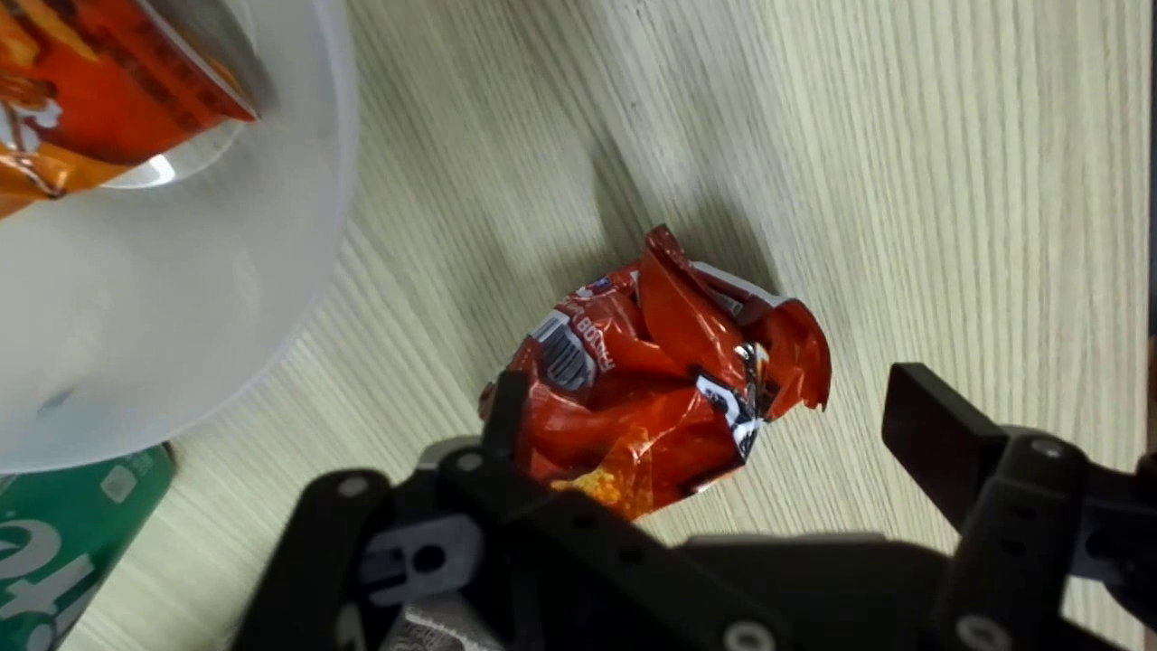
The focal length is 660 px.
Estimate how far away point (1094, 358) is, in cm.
29.9
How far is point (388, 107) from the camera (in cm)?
21.9
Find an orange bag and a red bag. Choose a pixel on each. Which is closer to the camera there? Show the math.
Orange bag: at (119, 113), depth ≈ 18.2 cm
Red bag: at (655, 380), depth ≈ 22.6 cm
Depths: 18.2 < 22.6
Answer: orange bag
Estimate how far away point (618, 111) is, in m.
0.23
